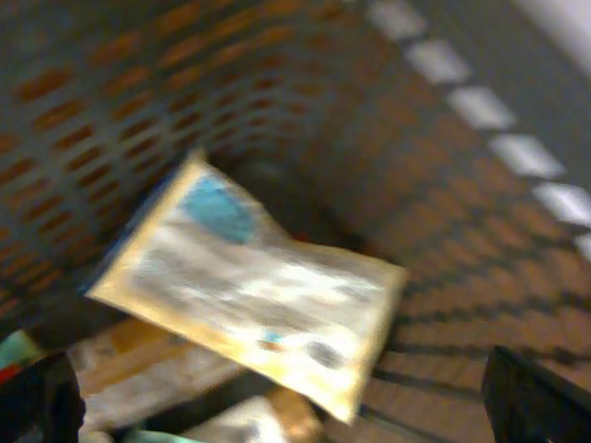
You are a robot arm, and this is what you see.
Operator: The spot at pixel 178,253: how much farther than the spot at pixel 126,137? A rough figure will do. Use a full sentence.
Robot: From the camera, the spot at pixel 178,253 is more distant than the spot at pixel 126,137 by 43 mm.
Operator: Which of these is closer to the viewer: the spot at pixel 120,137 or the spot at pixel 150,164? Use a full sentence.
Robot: Checking the spot at pixel 120,137 against the spot at pixel 150,164, the one with less depth is the spot at pixel 120,137.
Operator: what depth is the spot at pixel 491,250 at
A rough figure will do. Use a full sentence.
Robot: The range from the camera to the spot at pixel 491,250 is 284 mm.
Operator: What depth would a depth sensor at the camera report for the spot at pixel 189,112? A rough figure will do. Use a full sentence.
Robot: In camera coordinates, the spot at pixel 189,112 has a depth of 287 mm.
